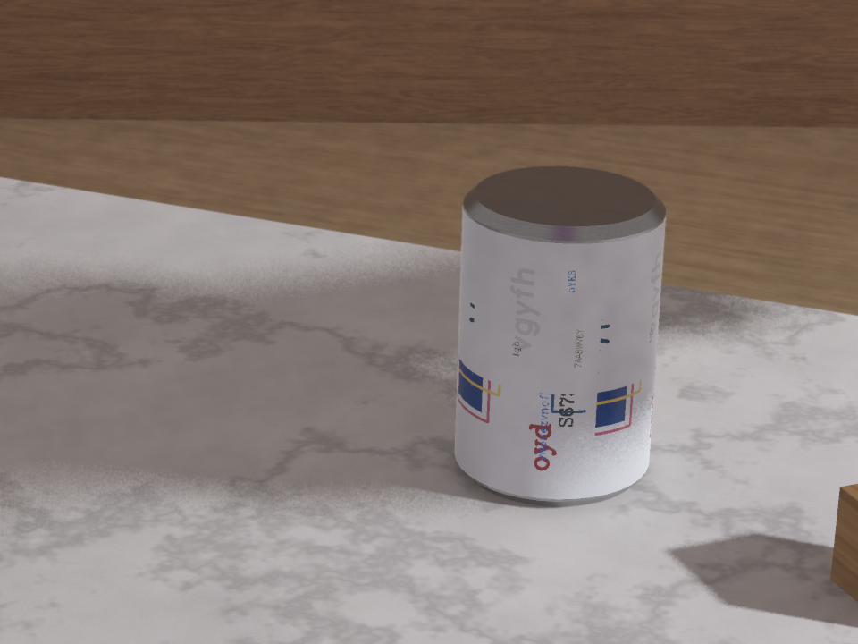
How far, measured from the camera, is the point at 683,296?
1.063 metres

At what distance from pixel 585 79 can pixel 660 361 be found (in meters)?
3.291

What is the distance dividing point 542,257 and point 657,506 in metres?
0.110

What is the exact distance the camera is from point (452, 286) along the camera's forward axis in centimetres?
106.7

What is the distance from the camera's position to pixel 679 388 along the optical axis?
0.968 meters

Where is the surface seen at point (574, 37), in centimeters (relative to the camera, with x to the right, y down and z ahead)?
(26.1, -51.2, 421.6)

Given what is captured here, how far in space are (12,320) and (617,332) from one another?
0.304m

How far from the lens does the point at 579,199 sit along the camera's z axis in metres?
0.851

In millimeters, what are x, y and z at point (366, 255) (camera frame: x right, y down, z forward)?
(-29, -31, 1101)

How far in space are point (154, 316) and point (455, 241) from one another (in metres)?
2.686

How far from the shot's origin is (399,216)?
3.800m

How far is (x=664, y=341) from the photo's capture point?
1014 millimetres

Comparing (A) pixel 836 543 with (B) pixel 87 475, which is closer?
(A) pixel 836 543

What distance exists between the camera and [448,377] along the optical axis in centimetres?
97.3

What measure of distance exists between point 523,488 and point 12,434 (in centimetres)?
20.4

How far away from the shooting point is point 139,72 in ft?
13.795

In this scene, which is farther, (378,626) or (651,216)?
(651,216)

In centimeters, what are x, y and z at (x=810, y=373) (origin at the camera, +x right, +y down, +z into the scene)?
(16.0, 2.2, 98.6)

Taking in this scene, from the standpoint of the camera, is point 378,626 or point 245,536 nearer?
point 378,626

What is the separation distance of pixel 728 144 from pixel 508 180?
337.7cm

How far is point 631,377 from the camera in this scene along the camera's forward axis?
33.58 inches
